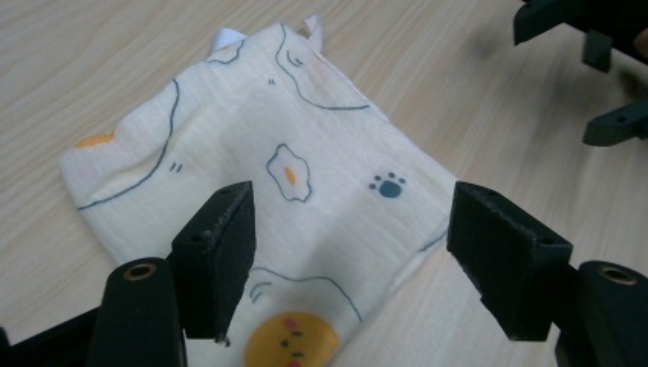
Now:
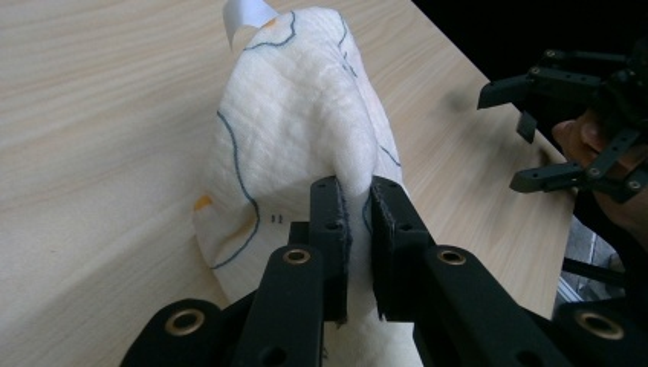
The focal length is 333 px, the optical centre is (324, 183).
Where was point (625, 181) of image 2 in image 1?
out of view
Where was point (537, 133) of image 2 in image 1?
[615, 55]
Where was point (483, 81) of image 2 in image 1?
[517, 6]
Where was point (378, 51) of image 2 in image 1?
[368, 22]
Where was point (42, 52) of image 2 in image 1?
out of view
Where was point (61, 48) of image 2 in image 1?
out of view
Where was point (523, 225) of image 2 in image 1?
[616, 189]
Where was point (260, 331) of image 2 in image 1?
on the gripper
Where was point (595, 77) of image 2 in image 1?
out of view
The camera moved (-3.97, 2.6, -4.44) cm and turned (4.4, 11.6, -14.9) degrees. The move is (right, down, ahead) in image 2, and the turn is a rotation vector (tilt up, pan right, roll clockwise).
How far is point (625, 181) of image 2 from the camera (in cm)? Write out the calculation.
In image 1: out of view, so can't triangulate
Depth by eye ≈ 21.5 cm
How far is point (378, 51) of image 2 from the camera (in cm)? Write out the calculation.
In image 1: (368, 22)
Lens distortion: small
With the camera's turn undone = (368, 22) rotated by (-4.4, -11.6, 14.9) degrees = (335, 62)
Disparity in x = 335 − 378 = -43 px
Pixels from centre = 335 − 324 = 11 px
Depth = (focal length × move right − pixels from centre × move ahead) / disparity = (333 × (-3.97) − 11 × (-4.44)) / (-43) = (-1322.01 − (-48.84)) / (-43) = -1273.17 / (-43) = 29.6 cm
